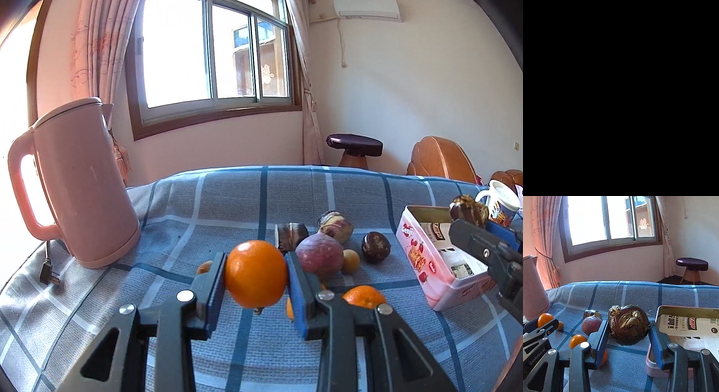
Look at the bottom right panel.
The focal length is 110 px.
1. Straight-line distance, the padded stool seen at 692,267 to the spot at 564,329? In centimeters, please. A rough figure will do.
About 192 centimeters
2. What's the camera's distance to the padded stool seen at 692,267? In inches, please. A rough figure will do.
About 62 inches
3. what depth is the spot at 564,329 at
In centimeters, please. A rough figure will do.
About 28 centimeters
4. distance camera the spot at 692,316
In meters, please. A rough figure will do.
About 0.23 meters
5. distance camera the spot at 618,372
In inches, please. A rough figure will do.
About 6 inches
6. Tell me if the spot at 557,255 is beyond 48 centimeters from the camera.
Yes
